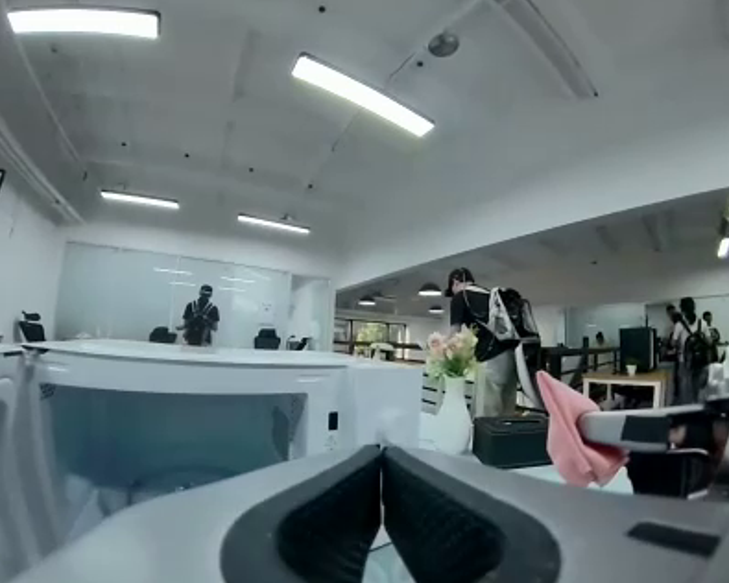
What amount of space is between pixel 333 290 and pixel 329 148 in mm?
3064

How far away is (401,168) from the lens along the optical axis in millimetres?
4282

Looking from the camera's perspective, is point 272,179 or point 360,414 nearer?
point 360,414

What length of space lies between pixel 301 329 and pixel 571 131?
554.7 centimetres

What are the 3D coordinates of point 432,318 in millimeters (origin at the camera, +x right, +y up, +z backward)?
(1538, -600, -6127)

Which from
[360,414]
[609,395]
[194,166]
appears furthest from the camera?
[194,166]

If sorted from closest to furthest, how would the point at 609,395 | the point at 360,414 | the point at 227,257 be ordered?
the point at 360,414, the point at 609,395, the point at 227,257

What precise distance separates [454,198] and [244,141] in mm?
3185

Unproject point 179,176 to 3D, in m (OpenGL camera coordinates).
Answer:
(-3.343, 2.117, -4.425)

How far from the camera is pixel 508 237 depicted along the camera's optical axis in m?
2.965

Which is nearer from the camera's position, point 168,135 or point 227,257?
point 168,135

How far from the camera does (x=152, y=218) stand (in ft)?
14.956

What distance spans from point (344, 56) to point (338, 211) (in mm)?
3652

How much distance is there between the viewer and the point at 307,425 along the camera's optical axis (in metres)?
0.298

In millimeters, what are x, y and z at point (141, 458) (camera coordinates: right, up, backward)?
(-397, -285, -369)

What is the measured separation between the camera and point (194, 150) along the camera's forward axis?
3.909 meters

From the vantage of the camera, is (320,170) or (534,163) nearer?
(534,163)

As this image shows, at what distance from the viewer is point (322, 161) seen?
428.0 cm

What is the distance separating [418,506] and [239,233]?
6016 millimetres

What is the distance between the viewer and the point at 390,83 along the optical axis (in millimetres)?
2638

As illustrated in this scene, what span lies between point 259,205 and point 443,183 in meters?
3.700

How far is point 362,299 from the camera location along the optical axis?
616.8 centimetres

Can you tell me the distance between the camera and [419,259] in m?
4.232
